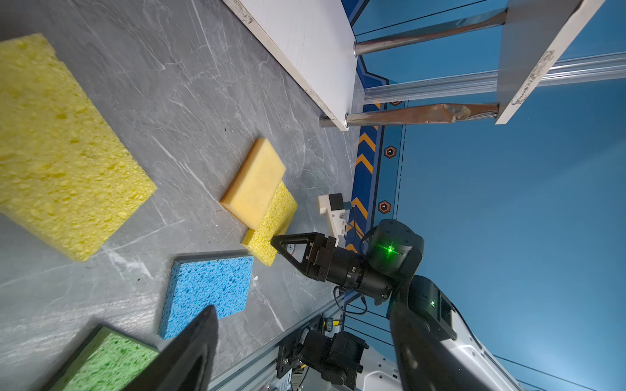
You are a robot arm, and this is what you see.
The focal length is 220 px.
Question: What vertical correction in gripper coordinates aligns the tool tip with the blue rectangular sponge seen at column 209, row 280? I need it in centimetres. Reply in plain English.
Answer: For the arm to point straight at the blue rectangular sponge seen at column 209, row 280, its up/down shift in the gripper frame is 12.8 cm down.

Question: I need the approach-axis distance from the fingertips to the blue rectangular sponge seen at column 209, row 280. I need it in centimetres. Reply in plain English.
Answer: To be level with the blue rectangular sponge seen at column 209, row 280, the gripper must still advance 13.9 cm.

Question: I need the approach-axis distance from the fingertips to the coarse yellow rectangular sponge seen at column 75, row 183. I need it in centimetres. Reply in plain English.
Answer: To be level with the coarse yellow rectangular sponge seen at column 75, row 183, the gripper must still advance 8.0 cm.

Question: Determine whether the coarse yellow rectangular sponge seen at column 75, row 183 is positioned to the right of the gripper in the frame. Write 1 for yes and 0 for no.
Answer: 0

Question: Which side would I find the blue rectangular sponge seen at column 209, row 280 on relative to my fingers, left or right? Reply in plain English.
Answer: The blue rectangular sponge seen at column 209, row 280 lies to the gripper's left.

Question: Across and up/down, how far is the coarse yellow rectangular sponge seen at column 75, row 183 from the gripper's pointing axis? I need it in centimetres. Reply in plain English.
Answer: The alignment correction needed for the coarse yellow rectangular sponge seen at column 75, row 183 in the gripper frame is 15.9 cm left and 2.3 cm up.

